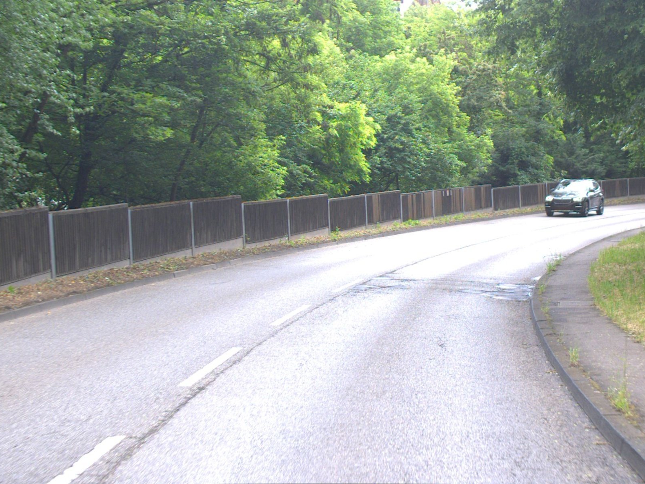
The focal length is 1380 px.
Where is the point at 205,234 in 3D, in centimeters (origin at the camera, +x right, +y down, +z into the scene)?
(-244, -15, 2877)

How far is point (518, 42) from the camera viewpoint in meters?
22.7

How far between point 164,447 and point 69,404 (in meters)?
1.95

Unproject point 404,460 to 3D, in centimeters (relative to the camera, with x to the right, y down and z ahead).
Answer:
(51, 134, 855)

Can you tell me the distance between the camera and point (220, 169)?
3809cm

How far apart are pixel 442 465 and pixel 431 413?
2076 millimetres

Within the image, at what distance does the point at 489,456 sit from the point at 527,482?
0.88 metres

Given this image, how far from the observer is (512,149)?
6711 cm

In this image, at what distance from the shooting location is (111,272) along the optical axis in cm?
2282

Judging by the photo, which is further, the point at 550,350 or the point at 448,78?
the point at 448,78

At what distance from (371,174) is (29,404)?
116 feet

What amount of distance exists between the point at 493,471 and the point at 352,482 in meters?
0.99

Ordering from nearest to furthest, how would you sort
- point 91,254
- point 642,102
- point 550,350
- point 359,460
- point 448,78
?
point 359,460, point 550,350, point 91,254, point 642,102, point 448,78

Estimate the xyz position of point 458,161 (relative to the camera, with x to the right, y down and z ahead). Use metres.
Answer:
(5.30, -3.10, 53.70)

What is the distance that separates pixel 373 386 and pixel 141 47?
1919 cm

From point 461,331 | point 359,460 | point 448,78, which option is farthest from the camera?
point 448,78

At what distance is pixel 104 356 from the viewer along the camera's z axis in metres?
14.0

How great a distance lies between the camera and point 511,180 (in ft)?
222

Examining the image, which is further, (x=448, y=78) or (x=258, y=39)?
(x=448, y=78)

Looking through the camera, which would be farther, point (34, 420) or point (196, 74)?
point (196, 74)

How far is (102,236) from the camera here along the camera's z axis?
22591 mm

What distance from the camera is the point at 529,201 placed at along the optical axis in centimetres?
6198

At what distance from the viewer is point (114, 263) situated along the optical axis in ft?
76.0
